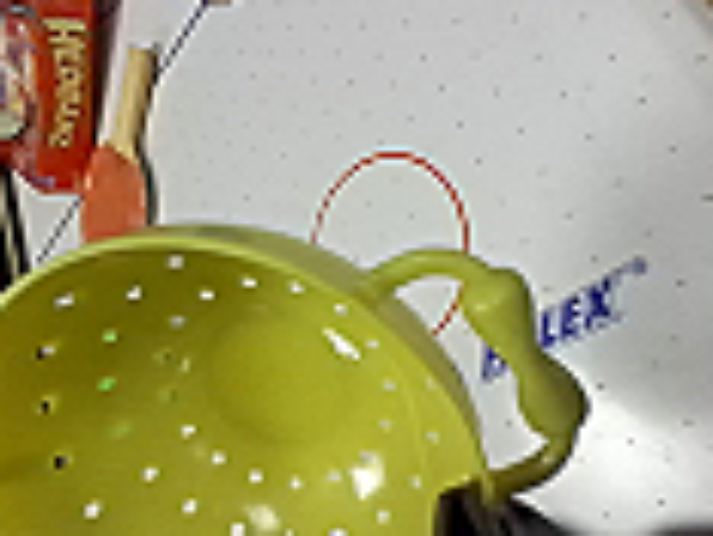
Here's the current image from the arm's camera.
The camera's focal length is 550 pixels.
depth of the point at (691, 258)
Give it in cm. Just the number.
22.3

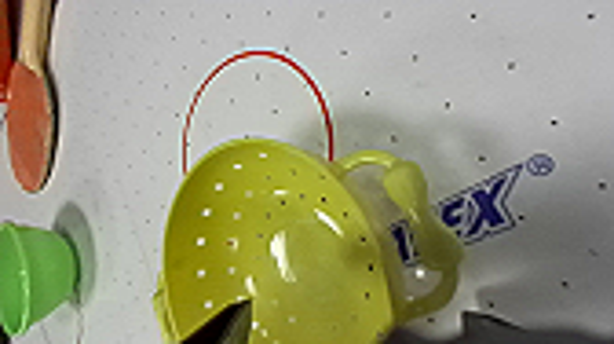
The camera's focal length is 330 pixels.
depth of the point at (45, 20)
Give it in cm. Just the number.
38.0

